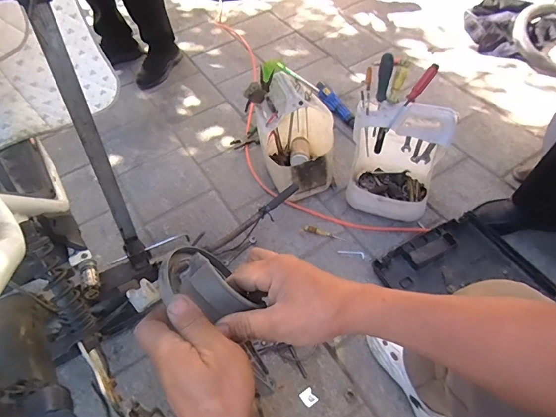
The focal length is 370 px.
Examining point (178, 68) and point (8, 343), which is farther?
point (178, 68)

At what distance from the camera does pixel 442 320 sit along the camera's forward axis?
32.2 centimetres

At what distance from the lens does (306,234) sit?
1.06 metres

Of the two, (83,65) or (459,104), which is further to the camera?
(459,104)

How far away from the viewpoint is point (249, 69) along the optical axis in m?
1.60

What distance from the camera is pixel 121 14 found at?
5.608 ft

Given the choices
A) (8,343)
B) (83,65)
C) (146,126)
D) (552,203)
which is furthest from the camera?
(146,126)

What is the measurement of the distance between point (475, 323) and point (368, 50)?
5.287ft

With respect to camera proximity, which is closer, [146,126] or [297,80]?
[297,80]

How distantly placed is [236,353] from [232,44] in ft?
5.61

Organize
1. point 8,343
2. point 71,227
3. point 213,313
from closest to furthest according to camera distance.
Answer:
point 213,313
point 8,343
point 71,227

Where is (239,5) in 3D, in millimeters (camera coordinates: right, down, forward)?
(-218, -1139, 2101)

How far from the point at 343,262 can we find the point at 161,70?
1184 mm

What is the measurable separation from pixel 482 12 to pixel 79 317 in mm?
2222

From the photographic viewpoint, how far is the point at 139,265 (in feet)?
2.72

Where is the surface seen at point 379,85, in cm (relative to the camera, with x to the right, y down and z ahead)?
(24.7, -29.9, 91.3)

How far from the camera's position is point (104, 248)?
1102 millimetres

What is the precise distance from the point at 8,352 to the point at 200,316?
0.37m

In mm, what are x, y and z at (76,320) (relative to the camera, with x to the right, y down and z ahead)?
(-307, 171, 570)

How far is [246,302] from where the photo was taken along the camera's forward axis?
35.6cm

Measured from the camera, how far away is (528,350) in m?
0.31

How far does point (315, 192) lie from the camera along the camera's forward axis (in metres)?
1.11

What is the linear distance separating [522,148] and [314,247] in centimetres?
86.4
